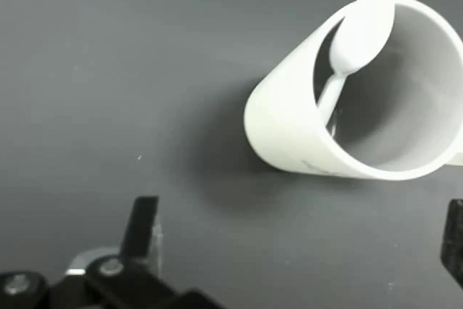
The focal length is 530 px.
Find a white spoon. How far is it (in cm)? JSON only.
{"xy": [363, 34], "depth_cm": 22.4}
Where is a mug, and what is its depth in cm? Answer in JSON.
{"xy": [407, 131], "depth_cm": 28.3}
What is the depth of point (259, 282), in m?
0.35
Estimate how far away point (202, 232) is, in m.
0.34
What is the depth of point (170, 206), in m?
0.34
